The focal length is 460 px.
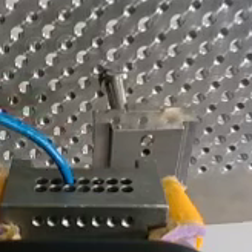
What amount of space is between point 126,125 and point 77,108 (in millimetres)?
133

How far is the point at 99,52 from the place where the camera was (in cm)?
29.9

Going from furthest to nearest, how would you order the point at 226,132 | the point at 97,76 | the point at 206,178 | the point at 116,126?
the point at 206,178
the point at 226,132
the point at 97,76
the point at 116,126

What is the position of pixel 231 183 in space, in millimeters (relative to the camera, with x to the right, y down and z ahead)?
(86, 47, 391)

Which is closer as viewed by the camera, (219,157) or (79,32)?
(79,32)

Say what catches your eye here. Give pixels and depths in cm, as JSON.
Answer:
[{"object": "perforated metal connector", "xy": [82, 197], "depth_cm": 11.6}, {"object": "small metal holder", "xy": [143, 134], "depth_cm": 19.7}]

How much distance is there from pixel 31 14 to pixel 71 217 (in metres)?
0.192

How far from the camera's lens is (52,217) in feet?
0.380

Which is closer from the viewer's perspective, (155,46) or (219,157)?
(155,46)

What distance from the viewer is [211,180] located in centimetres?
38.6

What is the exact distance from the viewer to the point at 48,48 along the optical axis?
292 millimetres

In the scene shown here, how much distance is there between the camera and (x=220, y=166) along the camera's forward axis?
0.378 m

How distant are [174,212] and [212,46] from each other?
207 millimetres

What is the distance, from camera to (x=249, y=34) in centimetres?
30.7

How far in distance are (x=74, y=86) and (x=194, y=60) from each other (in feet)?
0.268

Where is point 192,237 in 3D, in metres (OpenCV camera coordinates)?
(0.016, 0.027, 0.117)

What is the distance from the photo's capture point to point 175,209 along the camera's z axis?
121 millimetres

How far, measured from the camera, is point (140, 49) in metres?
0.307
